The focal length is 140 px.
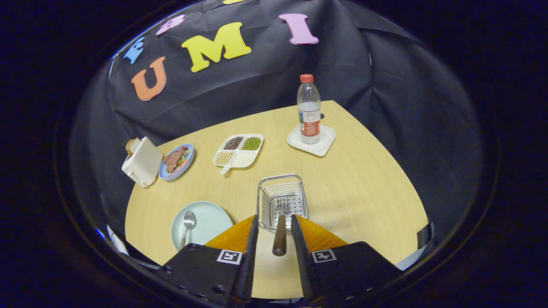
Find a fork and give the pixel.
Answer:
[279, 239]

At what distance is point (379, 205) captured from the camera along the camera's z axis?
0.741 ft

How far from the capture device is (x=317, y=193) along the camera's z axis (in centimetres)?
29.4

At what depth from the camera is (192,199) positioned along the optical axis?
0.336 metres

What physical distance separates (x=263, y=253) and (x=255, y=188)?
0.186 metres

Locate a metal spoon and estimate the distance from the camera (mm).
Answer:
(187, 226), 252 mm

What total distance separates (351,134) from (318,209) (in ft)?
1.036

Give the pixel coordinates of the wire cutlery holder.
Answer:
(262,201)

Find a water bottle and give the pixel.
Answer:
(309,109)

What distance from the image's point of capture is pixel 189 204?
290 millimetres

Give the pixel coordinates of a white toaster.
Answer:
(141, 162)

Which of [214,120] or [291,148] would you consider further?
[214,120]

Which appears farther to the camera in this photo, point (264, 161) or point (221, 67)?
point (221, 67)

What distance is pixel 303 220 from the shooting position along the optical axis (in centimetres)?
12.4

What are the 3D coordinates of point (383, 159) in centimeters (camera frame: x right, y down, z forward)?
(31.2, 0.6, 31.7)

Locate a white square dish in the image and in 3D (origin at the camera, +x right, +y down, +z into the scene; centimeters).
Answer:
(325, 143), at (14.6, -5.0, 40.7)

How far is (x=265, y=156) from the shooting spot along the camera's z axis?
422 mm

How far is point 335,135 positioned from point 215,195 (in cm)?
41.5

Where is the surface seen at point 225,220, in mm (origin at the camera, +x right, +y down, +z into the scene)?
(-117, 162, 264)

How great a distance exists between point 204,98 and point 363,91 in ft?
3.297

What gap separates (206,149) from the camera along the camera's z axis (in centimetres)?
51.5

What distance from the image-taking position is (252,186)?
0.343 metres
